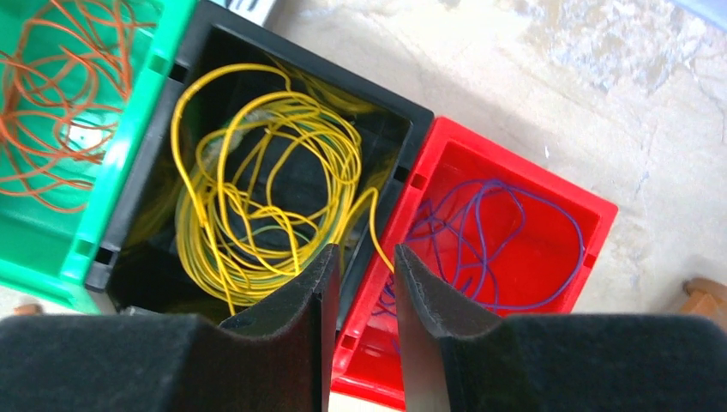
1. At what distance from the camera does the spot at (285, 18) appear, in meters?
Along the camera's viewing axis, the spot at (285, 18) is 0.242m out.
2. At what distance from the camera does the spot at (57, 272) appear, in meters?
Along the camera's viewing axis, the spot at (57, 272) is 0.201m out.
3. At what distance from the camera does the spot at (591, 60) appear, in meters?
Along the camera's viewing axis, the spot at (591, 60) is 0.280m out.
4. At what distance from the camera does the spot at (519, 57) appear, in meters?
Along the camera's viewing axis, the spot at (519, 57) is 0.271m out.
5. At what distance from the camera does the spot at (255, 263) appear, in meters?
Along the camera's viewing axis, the spot at (255, 263) is 0.250m out.
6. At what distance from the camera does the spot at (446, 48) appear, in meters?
Along the camera's viewing axis, the spot at (446, 48) is 0.261m out.
